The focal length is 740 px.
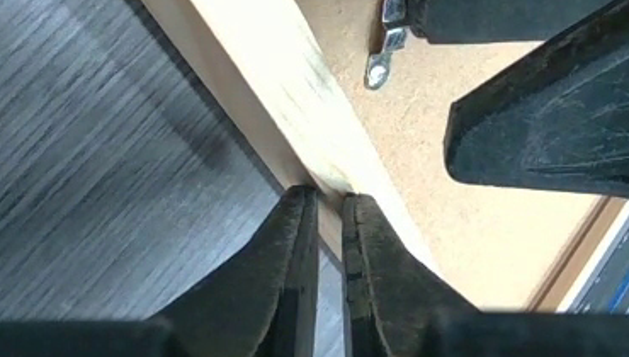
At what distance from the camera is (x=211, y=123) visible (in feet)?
0.460

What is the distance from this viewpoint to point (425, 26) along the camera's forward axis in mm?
149

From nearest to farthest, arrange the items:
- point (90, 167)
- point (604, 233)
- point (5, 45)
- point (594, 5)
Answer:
point (5, 45), point (90, 167), point (594, 5), point (604, 233)

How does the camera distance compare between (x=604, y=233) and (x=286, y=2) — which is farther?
(x=604, y=233)

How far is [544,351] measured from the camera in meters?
0.033

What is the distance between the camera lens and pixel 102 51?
0.115 meters

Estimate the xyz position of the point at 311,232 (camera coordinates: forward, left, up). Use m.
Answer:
(0.133, 0.000, -0.009)

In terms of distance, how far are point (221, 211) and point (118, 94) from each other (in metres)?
0.041

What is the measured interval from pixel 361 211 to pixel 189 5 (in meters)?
0.045

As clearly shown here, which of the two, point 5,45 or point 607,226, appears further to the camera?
point 607,226

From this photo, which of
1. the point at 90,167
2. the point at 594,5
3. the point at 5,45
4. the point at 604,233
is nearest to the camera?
the point at 5,45

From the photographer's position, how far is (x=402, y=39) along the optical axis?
155 millimetres

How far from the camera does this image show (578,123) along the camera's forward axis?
11.2cm

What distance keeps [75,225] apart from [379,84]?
0.069 metres

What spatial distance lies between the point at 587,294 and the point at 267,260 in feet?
1.219

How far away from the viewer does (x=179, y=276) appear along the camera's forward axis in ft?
0.506

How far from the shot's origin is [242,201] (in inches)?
6.22

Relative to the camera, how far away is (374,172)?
0.153 meters

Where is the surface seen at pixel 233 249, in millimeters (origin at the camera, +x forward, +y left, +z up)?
(163, 18, -15)

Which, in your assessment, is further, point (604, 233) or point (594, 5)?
point (604, 233)

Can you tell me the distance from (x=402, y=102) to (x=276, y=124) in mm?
52

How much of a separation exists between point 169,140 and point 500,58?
101mm

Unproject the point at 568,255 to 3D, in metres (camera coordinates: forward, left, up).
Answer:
(0.310, -0.107, -0.032)
